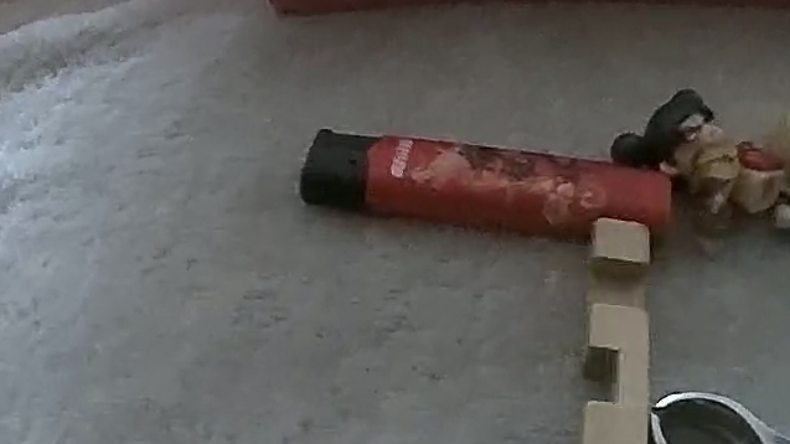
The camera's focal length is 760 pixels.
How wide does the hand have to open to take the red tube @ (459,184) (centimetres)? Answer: Around 1.8 centimetres
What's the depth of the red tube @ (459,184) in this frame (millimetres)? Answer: Around 163 millimetres
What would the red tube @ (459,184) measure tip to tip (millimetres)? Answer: Around 81 millimetres
